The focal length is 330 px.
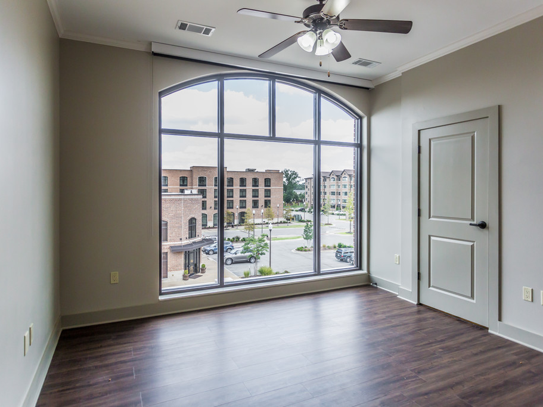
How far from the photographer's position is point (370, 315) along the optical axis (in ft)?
11.4

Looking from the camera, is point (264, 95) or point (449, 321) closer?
point (449, 321)

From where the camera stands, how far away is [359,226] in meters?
4.74

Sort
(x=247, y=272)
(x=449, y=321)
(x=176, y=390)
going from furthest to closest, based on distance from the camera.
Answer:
(x=247, y=272)
(x=449, y=321)
(x=176, y=390)

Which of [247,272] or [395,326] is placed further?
[247,272]

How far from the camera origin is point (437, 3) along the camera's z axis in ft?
8.63

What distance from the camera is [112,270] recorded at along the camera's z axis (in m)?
3.37

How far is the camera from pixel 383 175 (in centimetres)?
443

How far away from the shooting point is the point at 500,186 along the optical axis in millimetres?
3011

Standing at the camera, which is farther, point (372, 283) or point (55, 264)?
point (372, 283)

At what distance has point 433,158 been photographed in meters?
3.67

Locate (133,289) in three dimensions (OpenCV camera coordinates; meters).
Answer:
(-1.42, 0.89, 3.45)

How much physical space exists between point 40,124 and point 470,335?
395 cm

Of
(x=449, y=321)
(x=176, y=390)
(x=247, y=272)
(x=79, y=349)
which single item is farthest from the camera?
(x=247, y=272)

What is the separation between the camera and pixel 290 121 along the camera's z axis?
14.1ft

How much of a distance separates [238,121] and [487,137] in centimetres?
264

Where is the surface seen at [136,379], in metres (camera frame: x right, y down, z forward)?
(-0.94, 1.22, 2.33)

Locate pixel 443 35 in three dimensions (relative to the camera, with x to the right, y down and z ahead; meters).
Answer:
(1.68, -1.64, 3.17)

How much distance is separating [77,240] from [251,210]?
1858mm

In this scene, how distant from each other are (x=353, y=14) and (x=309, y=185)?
2152 mm

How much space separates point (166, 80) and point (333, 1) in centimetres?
206

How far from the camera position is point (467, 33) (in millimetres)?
3119

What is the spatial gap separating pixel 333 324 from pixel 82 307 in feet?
8.05
